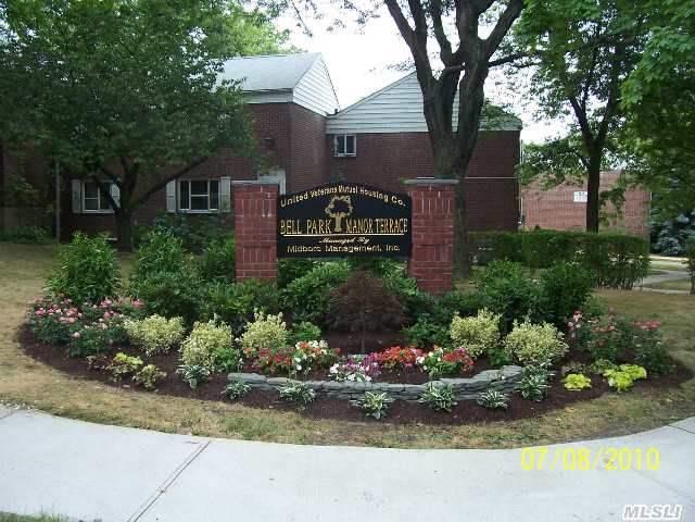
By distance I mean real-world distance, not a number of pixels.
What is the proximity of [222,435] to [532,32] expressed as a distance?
7812 millimetres

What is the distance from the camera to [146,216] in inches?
1013

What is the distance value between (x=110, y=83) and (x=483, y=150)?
43.7 ft

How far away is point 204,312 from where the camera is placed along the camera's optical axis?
25.1 ft

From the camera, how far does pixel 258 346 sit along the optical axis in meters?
6.84

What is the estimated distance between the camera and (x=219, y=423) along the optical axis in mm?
5398

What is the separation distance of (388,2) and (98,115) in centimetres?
885

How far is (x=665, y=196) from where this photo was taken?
548 inches

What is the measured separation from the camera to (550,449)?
4.95 metres

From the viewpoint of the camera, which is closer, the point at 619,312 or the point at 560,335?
the point at 560,335

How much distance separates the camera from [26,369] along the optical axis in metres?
6.89

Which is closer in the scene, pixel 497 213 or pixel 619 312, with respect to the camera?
pixel 619 312

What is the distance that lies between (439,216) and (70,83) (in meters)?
13.8

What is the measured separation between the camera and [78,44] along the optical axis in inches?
735

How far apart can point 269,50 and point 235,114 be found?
27343mm

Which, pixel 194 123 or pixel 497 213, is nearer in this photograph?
pixel 194 123

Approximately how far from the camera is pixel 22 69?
17781 millimetres

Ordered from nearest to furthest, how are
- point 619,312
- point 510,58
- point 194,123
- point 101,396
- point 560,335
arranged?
1. point 101,396
2. point 560,335
3. point 619,312
4. point 510,58
5. point 194,123

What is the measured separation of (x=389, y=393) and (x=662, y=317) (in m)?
6.59

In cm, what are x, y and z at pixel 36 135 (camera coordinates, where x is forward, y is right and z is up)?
(1730, -802, 323)

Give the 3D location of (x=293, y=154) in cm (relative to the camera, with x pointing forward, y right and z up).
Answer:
(2350, -188, 371)

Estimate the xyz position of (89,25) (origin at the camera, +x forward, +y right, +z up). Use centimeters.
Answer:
(1842, -708, 645)

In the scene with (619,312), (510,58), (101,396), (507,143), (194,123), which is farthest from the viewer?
(507,143)
